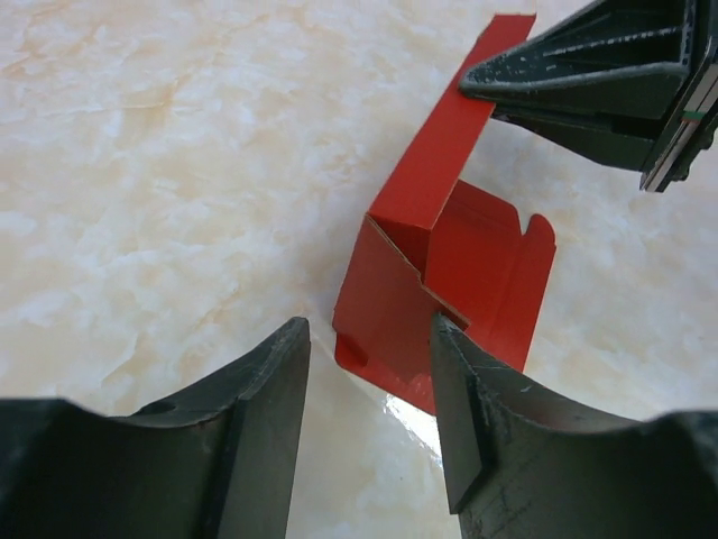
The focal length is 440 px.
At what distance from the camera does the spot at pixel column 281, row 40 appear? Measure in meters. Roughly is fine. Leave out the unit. 0.35
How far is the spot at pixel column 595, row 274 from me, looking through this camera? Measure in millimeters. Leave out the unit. 286
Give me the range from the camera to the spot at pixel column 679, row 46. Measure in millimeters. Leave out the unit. 151
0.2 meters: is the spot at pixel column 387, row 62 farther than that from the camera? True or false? True.
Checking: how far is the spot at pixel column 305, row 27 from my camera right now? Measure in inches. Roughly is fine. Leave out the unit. 14
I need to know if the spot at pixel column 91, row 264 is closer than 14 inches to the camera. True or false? True.
